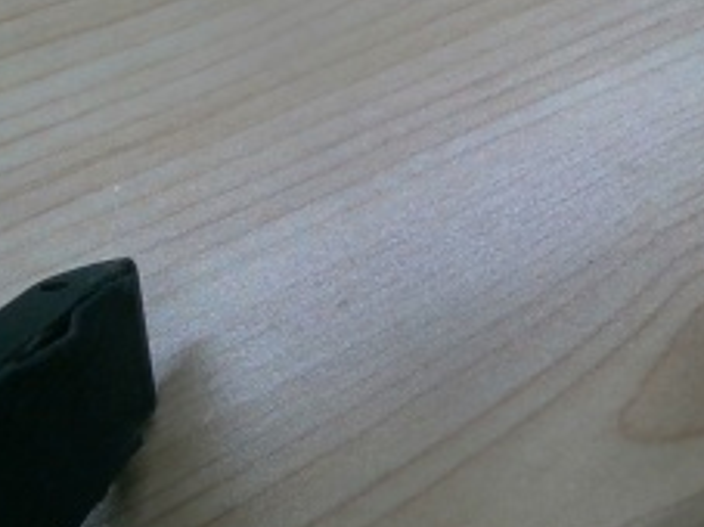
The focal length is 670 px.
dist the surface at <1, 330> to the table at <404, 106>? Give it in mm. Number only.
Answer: 75
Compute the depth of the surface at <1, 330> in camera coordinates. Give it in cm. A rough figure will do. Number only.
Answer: 7
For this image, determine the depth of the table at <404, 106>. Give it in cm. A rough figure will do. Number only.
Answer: 12
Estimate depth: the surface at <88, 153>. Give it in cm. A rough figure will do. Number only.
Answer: 12
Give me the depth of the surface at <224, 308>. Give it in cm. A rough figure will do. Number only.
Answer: 11
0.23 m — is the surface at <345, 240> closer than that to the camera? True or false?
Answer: true
